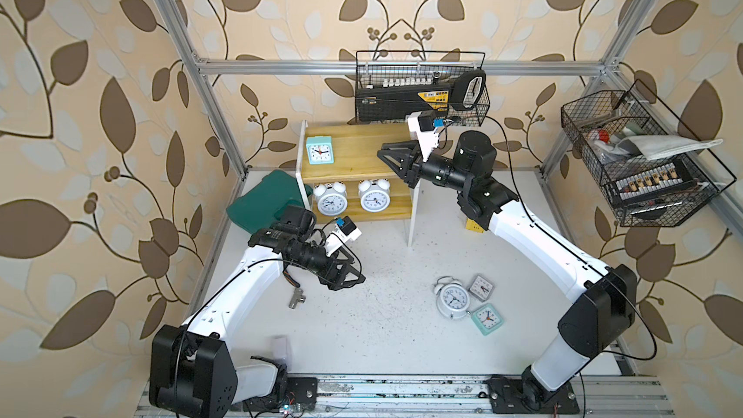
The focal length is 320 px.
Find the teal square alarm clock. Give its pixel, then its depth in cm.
(320, 149), 75.8 cm
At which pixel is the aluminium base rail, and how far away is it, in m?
(340, 397), 0.762 m
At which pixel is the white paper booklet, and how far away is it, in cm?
(650, 147), 65.0 cm
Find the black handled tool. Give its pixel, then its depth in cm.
(462, 83), 85.6 cm
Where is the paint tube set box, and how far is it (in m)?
(673, 177), 0.660 m
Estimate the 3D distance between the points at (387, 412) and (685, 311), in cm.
70.6
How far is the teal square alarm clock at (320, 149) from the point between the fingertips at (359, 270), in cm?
30.5
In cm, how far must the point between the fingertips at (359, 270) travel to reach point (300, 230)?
19.5
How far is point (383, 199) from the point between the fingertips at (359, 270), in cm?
20.9
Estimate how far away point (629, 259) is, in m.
0.87
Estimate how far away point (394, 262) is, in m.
0.98
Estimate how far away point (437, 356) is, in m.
0.82
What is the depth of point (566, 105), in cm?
85.8
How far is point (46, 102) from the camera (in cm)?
53.7
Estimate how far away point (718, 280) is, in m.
0.65
